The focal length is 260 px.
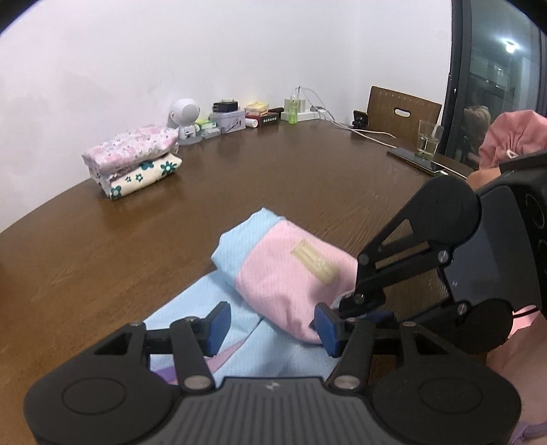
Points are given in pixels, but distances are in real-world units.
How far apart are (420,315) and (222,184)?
377mm

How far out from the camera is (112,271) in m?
0.260

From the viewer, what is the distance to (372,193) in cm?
42.1

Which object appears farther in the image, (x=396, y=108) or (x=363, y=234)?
(x=396, y=108)

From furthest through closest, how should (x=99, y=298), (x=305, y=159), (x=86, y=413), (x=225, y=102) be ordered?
1. (x=225, y=102)
2. (x=305, y=159)
3. (x=99, y=298)
4. (x=86, y=413)

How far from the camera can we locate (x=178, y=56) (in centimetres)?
54.2

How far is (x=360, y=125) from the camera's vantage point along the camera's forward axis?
834 millimetres

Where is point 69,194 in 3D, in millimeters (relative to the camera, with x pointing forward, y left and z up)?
(436, 469, 119)

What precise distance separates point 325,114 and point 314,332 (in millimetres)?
981

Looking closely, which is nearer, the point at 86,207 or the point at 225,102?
the point at 86,207

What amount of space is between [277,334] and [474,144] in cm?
193.8

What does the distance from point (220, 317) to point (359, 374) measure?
0.079 metres

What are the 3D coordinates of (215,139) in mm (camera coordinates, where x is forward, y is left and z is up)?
(677, 168, 311)

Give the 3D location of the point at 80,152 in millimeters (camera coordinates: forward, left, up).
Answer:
(467, 481, 234)

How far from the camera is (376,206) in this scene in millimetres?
385

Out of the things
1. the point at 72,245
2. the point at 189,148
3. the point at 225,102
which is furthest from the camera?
the point at 225,102

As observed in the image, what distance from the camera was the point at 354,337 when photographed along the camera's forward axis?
0.086 m

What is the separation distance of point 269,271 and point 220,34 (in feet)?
2.657

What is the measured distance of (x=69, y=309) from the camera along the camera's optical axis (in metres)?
0.208

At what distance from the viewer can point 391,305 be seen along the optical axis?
235mm

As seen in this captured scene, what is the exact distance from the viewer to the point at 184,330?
92 millimetres

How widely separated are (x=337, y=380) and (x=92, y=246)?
36.4 centimetres

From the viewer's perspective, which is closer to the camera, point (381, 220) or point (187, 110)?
point (381, 220)
